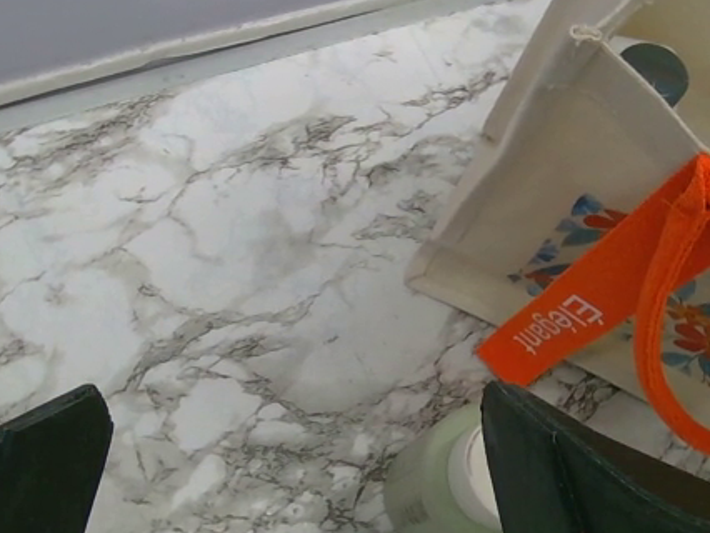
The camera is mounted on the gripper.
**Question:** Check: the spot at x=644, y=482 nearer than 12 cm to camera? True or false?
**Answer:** true

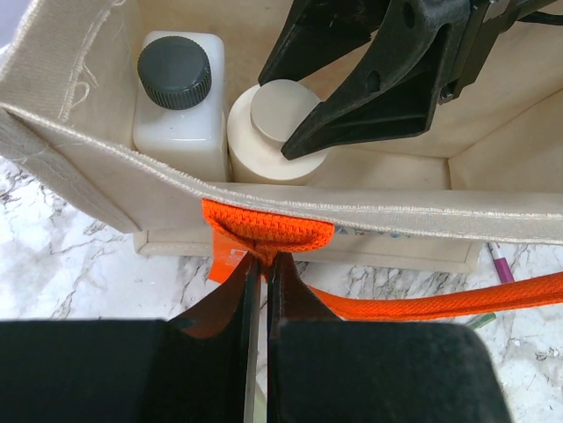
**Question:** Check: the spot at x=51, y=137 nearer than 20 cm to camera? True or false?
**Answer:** true

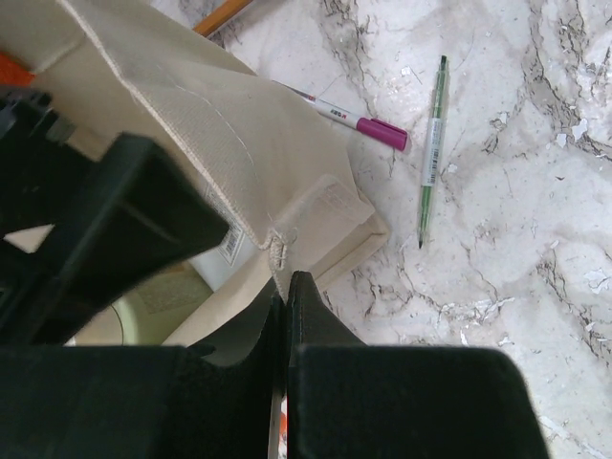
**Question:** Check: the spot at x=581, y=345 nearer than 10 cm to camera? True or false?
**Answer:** false

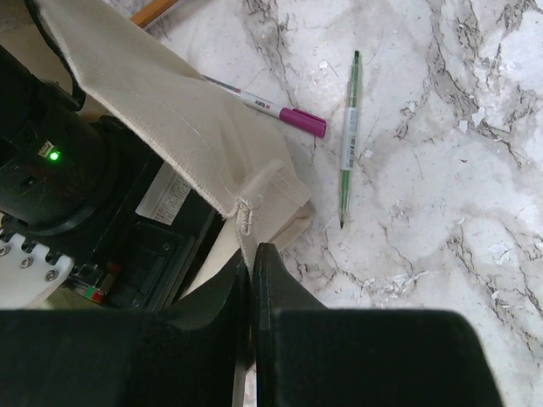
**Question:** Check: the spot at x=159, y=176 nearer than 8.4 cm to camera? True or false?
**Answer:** false

